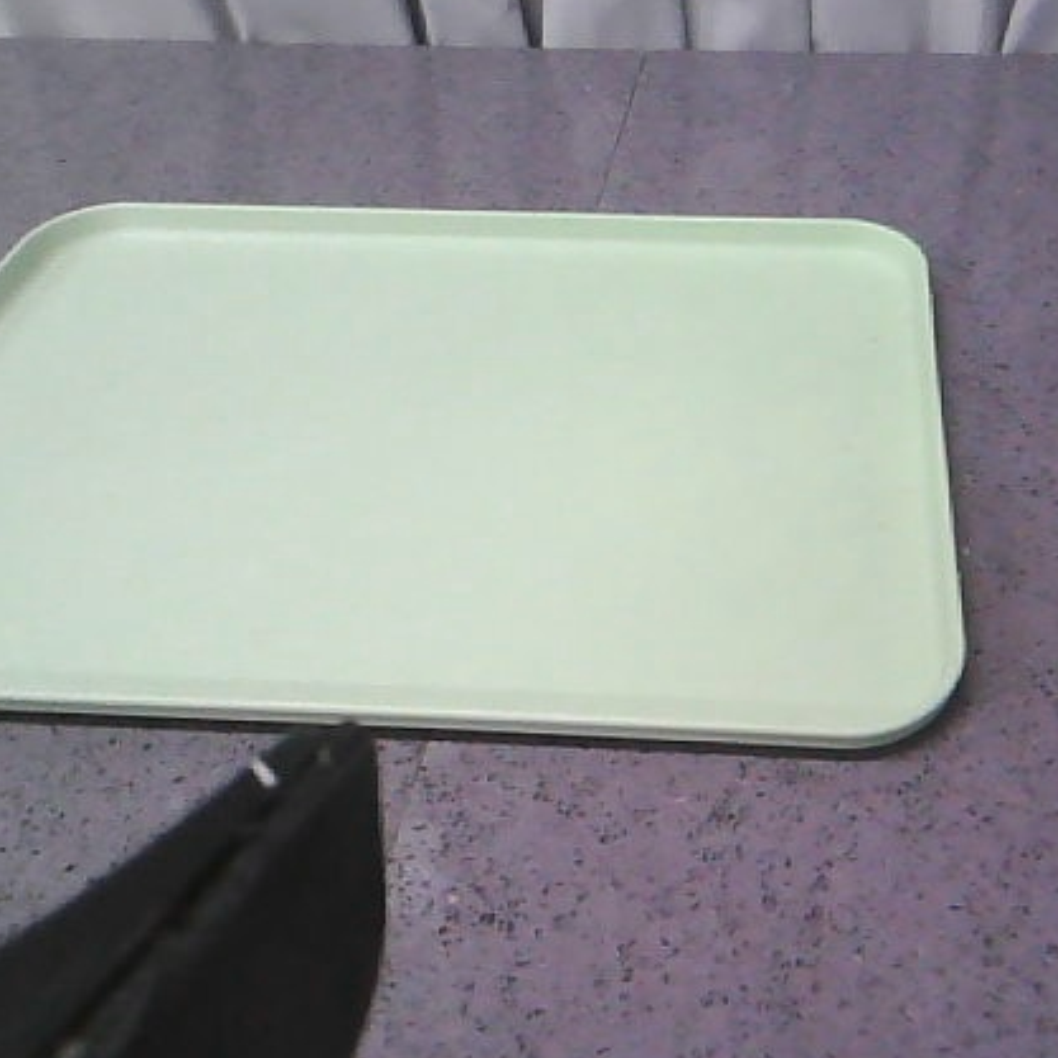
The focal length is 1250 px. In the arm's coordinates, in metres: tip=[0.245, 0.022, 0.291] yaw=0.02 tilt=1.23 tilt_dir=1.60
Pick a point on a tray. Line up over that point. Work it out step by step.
Tray: at (549, 473)
Going straight down, the gripper lands: below the picture
Error right in the picture ≈ -0.066 m
Error up in the picture ≈ 0.254 m
Picture right, in the arm's axes = (cos(yaw), sin(yaw)) = (cos(0.02), sin(0.02)) = (1.000, 0.020)
Picture up, in the arm's axes = (-sin(yaw), cos(yaw)) = (-0.020, 1.000)
Move = error right × picture right + error up × picture up = -0.066 × (1.000, 0.020) + 0.254 × (-0.020, 1.000) = (-0.071, 0.253) m
Goal = tip + move = (0.245, 0.022) + (-0.071, 0.253) = (0.174, 0.275) m
Distance to move = √((-0.071)² + 0.253²) = 0.263 m
Lined up to begin with (within 0.02 m)? 0.263 ≥ 0.02, so no
